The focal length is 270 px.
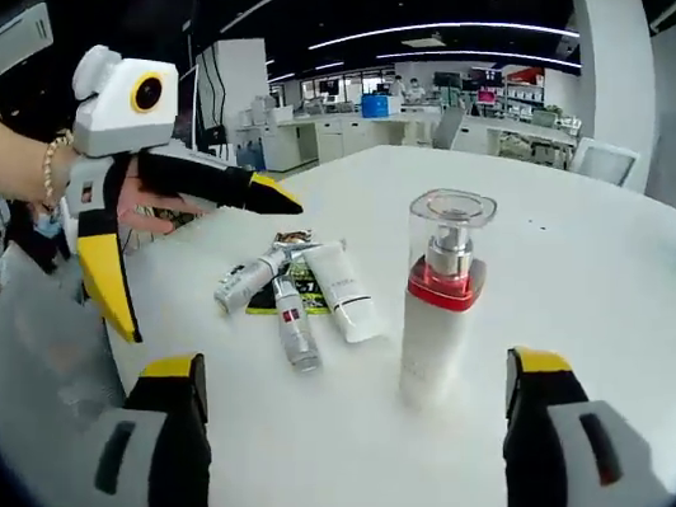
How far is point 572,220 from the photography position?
38.9cm

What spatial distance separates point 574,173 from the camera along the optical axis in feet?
2.21

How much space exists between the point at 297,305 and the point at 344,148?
2.84 m

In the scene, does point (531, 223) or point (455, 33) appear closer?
point (531, 223)

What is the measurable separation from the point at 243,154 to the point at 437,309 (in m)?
4.36

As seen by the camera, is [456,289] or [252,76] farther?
[252,76]

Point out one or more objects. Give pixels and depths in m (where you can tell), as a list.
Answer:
- pump bottle [441,294]: 0.121 m
- white round counter [613,263]

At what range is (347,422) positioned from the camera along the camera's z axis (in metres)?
0.18

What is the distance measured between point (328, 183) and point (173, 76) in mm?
579

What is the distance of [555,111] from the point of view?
2809 millimetres

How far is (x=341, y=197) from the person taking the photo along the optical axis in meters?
0.60

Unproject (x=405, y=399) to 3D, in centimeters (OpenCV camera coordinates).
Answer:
(5.4, 12.3, 19.4)

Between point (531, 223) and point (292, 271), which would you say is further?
point (531, 223)

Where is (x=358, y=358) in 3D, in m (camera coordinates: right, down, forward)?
(0.019, 0.100, 0.238)

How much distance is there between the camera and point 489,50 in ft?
12.61

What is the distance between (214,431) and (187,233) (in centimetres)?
48.1

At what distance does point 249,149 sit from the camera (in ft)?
12.74

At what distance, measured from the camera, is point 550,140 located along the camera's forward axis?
150.5cm
